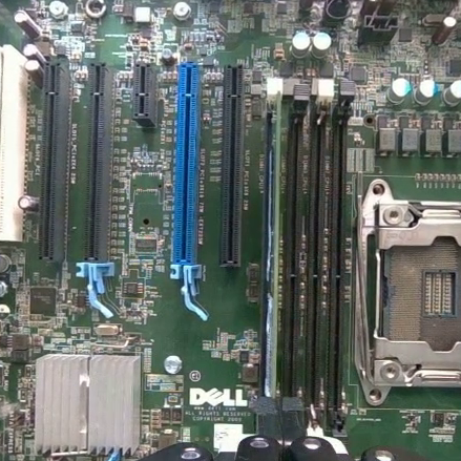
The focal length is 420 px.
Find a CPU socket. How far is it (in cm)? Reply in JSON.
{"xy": [440, 286], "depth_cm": 18.8}
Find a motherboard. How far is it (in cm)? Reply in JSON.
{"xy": [211, 212], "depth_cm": 19.2}
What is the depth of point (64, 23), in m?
0.19
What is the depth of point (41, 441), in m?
0.18
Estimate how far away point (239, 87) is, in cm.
18.6
